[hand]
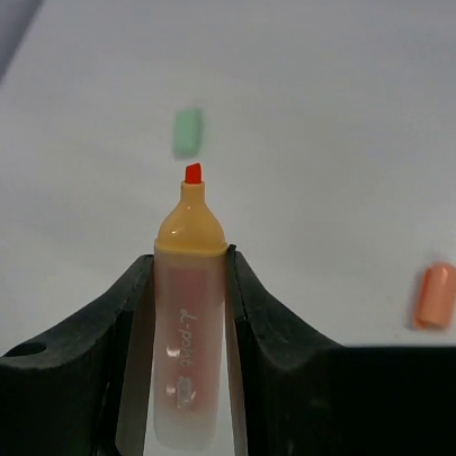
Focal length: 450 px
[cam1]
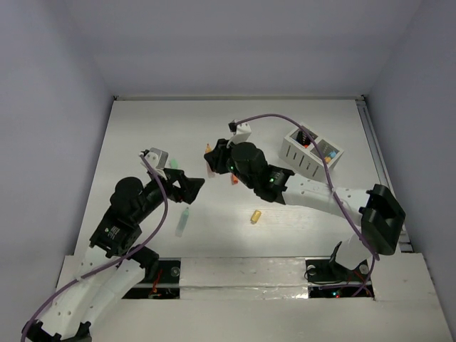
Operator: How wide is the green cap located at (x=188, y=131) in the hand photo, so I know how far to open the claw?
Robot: 27mm
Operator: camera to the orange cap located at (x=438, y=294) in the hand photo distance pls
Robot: 279mm
